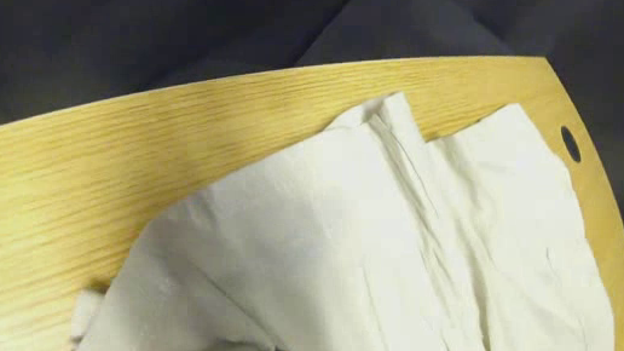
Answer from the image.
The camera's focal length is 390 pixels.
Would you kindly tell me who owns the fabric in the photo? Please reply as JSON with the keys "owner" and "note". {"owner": null, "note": "The photo does not show who owns the fabric, so I can't tell."}
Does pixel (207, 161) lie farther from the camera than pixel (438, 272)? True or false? False
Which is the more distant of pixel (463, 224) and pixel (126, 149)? Pixel (463, 224)
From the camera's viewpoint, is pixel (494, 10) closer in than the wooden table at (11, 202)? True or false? False
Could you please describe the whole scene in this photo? A crumpled, creased piece of off-white cloth lies on a light wooden surface with visible grain. The surface has a curved edge and a small dark oval mark or hole near the right side. Beyond it, the background is very dark.
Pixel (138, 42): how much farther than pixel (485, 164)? About 25.4 cm
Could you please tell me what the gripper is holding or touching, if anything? No gripper can be clearly seen in the photo, so I can't tell whether it is holding or touching anything.
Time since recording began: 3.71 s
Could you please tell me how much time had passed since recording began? 3.71 s
